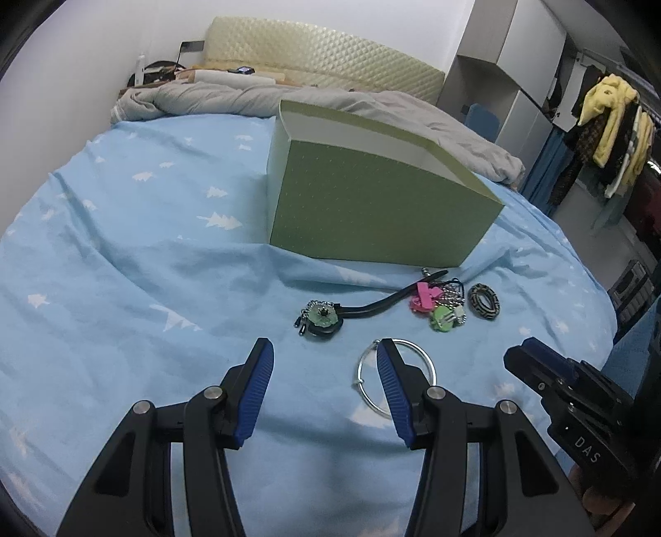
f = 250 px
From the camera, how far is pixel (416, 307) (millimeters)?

~221 millimeters

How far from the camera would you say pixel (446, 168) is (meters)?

~0.317 meters

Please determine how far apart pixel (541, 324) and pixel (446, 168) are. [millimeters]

~270 millimeters

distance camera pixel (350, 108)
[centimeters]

~64.8 centimeters

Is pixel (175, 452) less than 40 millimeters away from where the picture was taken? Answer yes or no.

no

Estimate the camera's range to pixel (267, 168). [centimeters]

~31.2 centimeters

